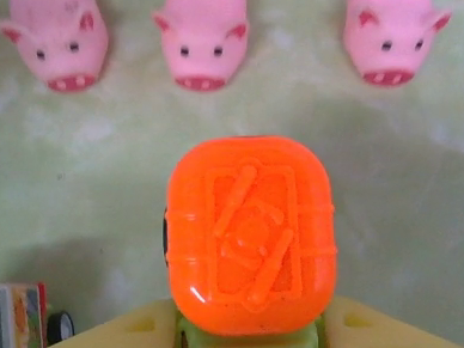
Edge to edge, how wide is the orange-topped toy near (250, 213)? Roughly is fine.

Around 2 centimeters across.

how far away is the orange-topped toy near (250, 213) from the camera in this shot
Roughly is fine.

It's about 7 centimeters away.

